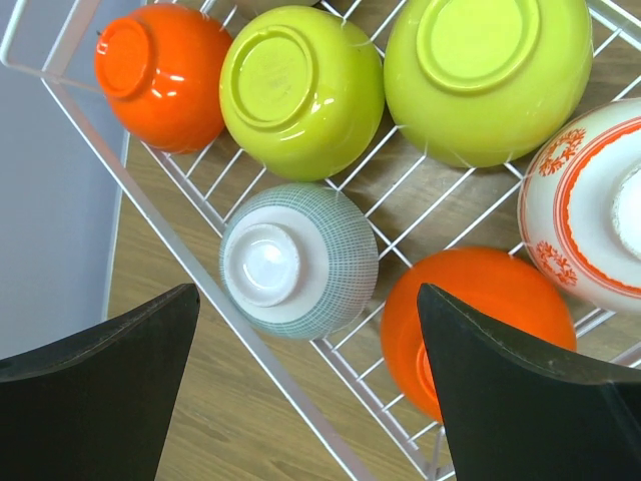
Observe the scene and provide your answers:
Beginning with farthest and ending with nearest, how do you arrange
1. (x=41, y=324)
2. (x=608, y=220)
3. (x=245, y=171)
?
(x=41, y=324)
(x=245, y=171)
(x=608, y=220)

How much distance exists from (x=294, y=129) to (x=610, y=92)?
19.8 cm

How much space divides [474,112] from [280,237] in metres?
0.120

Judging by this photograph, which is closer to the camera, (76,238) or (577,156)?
(577,156)

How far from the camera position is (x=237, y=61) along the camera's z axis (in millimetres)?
238

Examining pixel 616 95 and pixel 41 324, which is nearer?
pixel 616 95

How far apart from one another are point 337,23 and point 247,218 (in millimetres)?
129

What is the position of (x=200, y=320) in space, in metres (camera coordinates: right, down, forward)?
(-0.123, 0.075, 0.392)

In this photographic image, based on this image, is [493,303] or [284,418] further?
[284,418]

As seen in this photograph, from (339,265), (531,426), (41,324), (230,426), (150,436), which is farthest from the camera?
(41,324)

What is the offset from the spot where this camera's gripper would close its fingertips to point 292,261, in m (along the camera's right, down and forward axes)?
(-0.011, -0.010, 0.071)

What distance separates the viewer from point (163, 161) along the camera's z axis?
1.085 feet

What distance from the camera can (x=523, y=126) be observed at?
194 millimetres

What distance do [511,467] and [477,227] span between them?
223 millimetres

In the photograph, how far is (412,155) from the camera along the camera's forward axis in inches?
11.58

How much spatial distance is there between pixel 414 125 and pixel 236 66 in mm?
114

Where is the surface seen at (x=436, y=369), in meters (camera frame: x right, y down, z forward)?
(0.037, 0.040, 0.127)

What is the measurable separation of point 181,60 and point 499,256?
23.9 centimetres

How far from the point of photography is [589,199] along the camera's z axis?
6.91 inches

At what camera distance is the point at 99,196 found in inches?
17.51

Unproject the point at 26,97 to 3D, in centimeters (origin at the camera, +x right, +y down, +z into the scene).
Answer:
(-27.3, -13.6, 35.7)

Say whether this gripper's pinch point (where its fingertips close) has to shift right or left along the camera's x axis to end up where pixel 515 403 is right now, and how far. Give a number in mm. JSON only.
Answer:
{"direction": "right", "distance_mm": 43}

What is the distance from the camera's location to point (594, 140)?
0.178 m

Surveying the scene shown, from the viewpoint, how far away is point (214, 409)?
39.5 centimetres

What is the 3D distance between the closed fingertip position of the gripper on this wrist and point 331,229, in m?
0.091

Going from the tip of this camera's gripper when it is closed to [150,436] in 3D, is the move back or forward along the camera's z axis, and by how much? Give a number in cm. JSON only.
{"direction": "back", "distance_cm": 3.8}

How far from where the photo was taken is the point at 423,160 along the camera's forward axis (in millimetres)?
291
